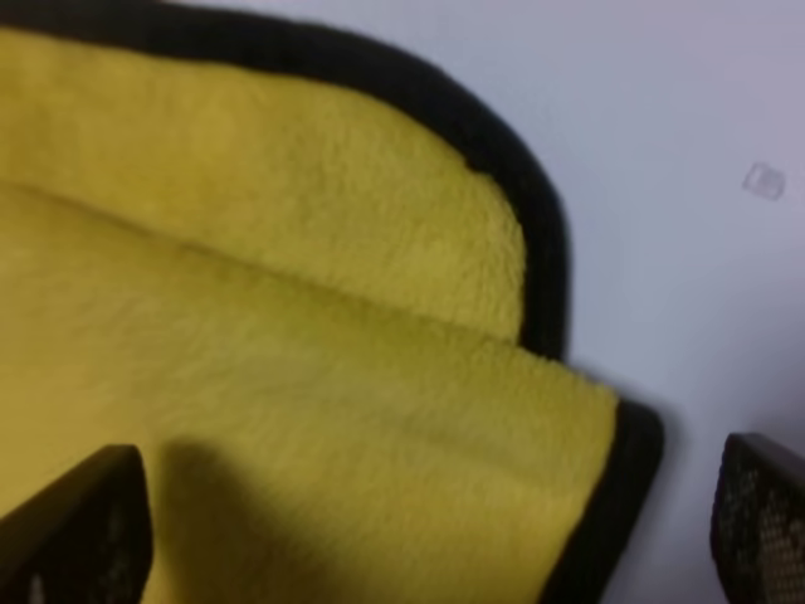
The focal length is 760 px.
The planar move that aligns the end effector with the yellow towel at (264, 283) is 2.8 cm left and 2.8 cm up.
